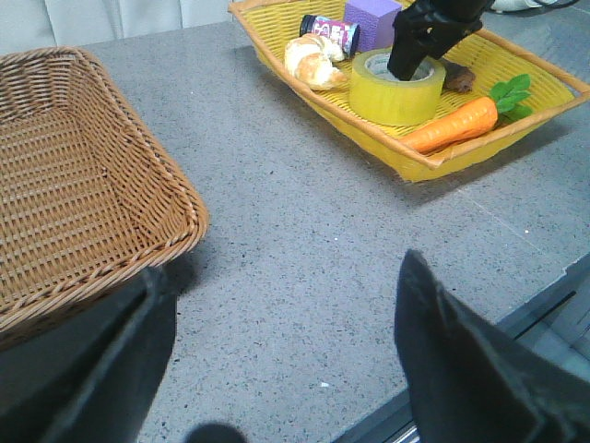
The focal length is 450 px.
Euclidean the surface at <67, 389>–the surface at <417, 249>:
36.3 cm
the surface at <423, 205>/the surface at <388, 291> closer to camera:
The surface at <388, 291>
the surface at <67, 389> distance to camera:
6.9 cm
measured distance the surface at <24, 281> to the surface at <28, 113>:
23.8 cm
the surface at <126, 337> range from camera:
8.4 cm
the surface at <28, 113> depth (from camera):
49.5 cm
sensor-to-surface at <24, 281> distance:
33.8 cm
